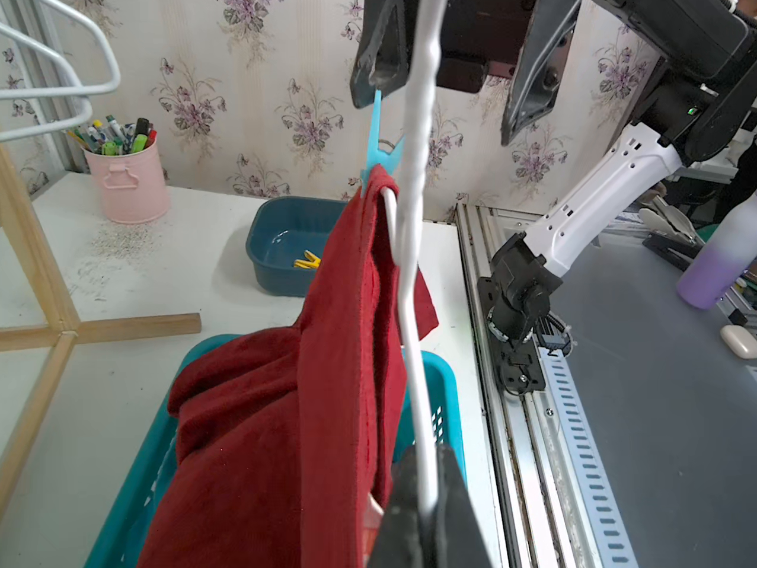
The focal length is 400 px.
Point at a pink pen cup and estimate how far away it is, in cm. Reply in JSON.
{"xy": [127, 176], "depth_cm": 59.1}
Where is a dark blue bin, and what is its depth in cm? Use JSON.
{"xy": [293, 221], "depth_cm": 67.8}
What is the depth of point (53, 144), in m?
0.705
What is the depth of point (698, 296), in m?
0.744
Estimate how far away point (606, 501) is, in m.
0.458
